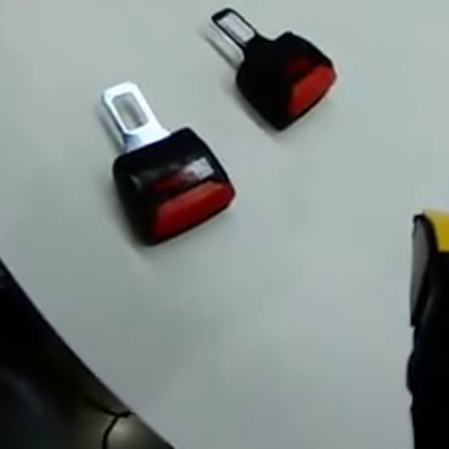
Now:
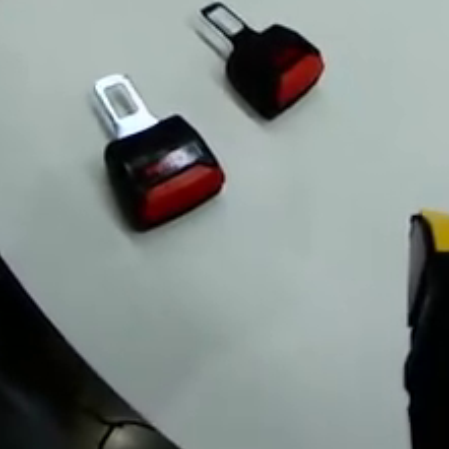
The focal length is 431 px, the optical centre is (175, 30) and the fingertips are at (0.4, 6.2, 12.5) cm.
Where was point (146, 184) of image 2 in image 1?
[156, 199]
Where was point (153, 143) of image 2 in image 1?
[163, 157]
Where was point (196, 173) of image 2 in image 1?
[206, 189]
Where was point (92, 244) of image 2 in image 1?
[100, 258]
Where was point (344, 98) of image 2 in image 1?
[354, 106]
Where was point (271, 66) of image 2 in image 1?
[283, 76]
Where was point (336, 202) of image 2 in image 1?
[343, 214]
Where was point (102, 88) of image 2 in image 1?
[111, 97]
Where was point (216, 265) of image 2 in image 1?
[223, 277]
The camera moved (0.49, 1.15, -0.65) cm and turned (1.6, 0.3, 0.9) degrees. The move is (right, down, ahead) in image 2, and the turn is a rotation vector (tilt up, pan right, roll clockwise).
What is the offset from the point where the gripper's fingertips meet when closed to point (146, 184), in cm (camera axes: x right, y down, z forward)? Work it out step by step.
Same point in image 1: (156, 199)
Lens distortion: too large to triangulate
Estimated depth ≈ 19.6 cm
Right of the camera ≈ -1.4 cm
Down from the camera ≈ 7.3 cm
From the fingertips = (right, down, depth) - fingertips = (-1.4, 7.3, 19.6) - (0.4, 6.2, 12.5) = (-1.8, 1.1, 7.1) cm
Between the fingers? no
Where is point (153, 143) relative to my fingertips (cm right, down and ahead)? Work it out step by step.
Same point in image 1: (163, 157)
Lens distortion: small
Without the rotation = (163, 157) rotated by (-1.6, -0.3, -0.9) degrees = (163, 170)
Disparity in y = 170 - 143 = 27 px
Pixels from centre = 170 - 30 = 140 px
Depth = (focal length * move down - pixels from centre * move ahead) / disparity = (431 * 1.15 - 140 * (-0.65)) / 27 = (495.65 - (-91)) / 27 = 586.65 / 27 = 21.7 cm
Right of the camera = (x - centre x) * depth / focal length = (153 - 175) * 21.7 / 431 = -1.1 cm
Down from the camera = (y - centre y) * depth / focal length = (143 - 30) * 21.7 / 431 = 5.7 cm
From the fingertips = (right, down, depth) - fingertips = (-1.1, 5.7, 21.7) - (0.4, 6.2, 12.5) = (-1.5, -0.5, 9.2) cm
Between the fingers? no
